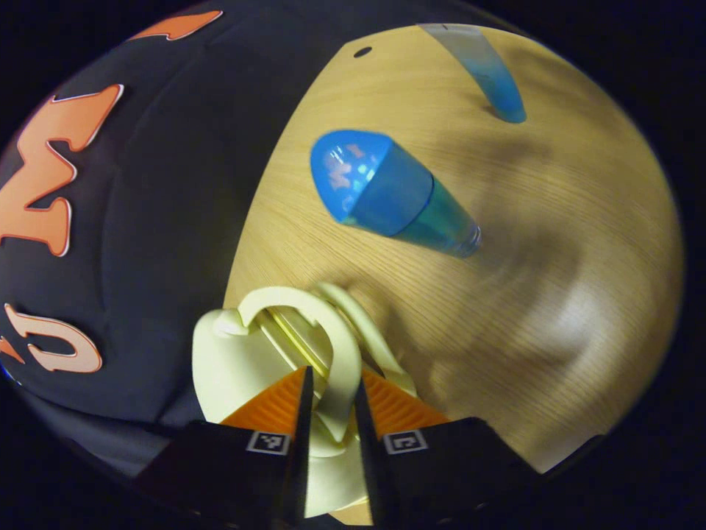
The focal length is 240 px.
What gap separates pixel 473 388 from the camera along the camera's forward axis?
6.30 inches

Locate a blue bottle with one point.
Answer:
(393, 195)

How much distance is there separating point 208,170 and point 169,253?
22.2 cm

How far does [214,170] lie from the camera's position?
36.2 centimetres

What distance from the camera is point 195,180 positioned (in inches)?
13.65

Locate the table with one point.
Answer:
(557, 244)

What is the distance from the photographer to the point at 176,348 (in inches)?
20.03

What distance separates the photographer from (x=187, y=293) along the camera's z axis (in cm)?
47.9

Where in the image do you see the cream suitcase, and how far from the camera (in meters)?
(226, 361), 0.156 meters

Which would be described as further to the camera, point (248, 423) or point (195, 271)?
point (195, 271)

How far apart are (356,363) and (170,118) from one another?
18.64 inches

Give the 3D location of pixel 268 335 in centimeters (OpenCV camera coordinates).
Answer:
(-7.1, 6.9, 18.4)

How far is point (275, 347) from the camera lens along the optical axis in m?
0.178

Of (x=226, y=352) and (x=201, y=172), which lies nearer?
(x=226, y=352)

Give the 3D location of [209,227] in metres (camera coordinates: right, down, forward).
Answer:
(-0.309, -0.095, 0.439)

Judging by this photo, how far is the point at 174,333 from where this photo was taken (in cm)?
48.7

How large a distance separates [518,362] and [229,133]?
0.547m

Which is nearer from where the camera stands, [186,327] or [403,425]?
[403,425]

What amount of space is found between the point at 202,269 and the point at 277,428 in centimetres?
53.7

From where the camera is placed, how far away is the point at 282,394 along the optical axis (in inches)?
3.62
